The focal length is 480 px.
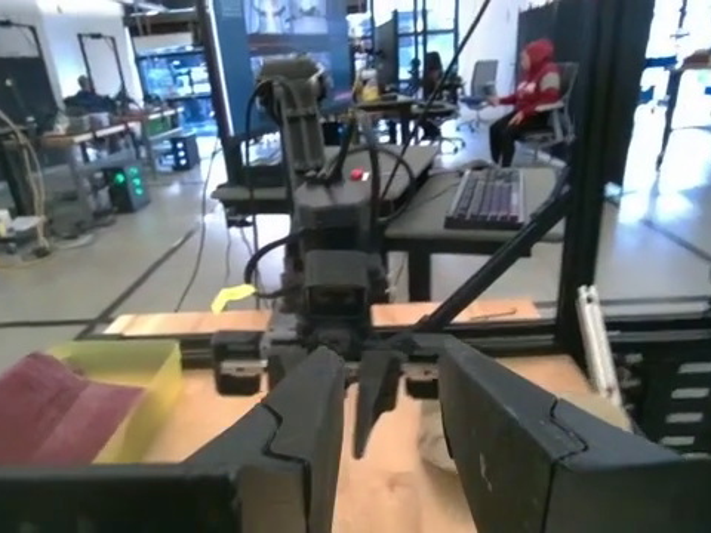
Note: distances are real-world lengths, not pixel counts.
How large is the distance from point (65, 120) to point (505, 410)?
17.876 ft

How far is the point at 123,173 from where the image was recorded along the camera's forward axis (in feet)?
15.894

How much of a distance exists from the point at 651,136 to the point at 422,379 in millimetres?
5972

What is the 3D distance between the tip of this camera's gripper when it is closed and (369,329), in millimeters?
268

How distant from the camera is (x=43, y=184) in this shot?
4447 mm

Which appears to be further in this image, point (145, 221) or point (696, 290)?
point (145, 221)

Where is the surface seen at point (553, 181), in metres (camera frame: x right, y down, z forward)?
(0.512, -0.221, 1.257)

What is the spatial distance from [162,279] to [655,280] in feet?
10.040

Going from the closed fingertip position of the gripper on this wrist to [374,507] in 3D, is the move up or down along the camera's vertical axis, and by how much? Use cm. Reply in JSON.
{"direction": "down", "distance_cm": 21.4}

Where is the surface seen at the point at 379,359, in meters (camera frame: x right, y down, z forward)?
(0.017, 0.066, 0.344)

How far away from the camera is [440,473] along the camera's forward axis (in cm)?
49.7

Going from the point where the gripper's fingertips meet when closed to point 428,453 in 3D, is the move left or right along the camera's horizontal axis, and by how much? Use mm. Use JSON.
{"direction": "right", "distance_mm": 70}

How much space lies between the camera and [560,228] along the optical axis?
656 millimetres

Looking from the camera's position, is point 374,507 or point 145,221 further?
point 145,221

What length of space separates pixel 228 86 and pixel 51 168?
4370 mm

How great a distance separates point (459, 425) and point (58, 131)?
5.318 metres

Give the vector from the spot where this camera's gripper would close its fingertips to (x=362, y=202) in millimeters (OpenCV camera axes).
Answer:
(-2, -72, 280)

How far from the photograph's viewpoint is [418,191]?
1302 millimetres

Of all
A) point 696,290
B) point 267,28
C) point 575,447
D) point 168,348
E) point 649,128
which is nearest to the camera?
point 575,447

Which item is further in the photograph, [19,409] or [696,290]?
[696,290]

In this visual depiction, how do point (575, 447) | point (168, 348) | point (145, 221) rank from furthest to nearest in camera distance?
point (145, 221) > point (168, 348) > point (575, 447)

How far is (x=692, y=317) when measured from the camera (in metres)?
0.712

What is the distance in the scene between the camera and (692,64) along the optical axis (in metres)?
4.670

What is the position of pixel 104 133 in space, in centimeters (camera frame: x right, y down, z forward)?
(-257.6, -135.8, 482.1)

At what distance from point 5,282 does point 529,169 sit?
366.0 cm

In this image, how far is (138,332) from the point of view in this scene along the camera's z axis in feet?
2.669

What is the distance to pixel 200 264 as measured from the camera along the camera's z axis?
3.458 m
